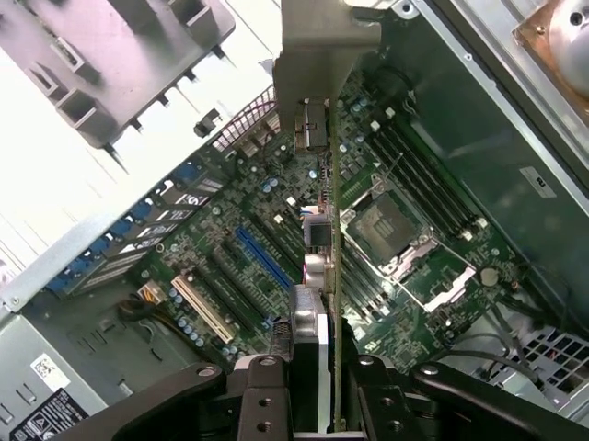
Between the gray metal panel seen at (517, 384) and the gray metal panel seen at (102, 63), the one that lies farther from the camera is the gray metal panel seen at (102, 63).
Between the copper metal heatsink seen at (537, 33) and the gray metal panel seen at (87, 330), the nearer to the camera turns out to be the gray metal panel.
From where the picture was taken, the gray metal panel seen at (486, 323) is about 15.5 inches away.
